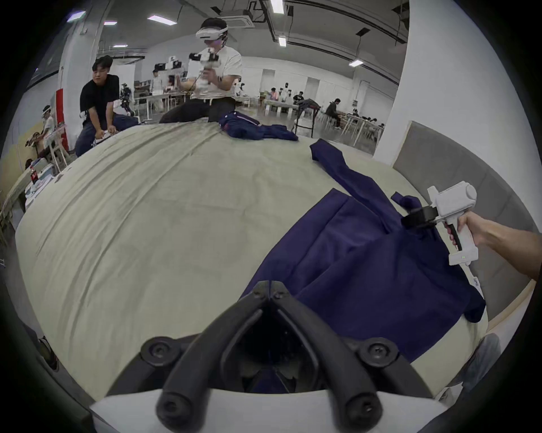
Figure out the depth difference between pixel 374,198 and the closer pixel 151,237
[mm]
Roughly 173 millimetres
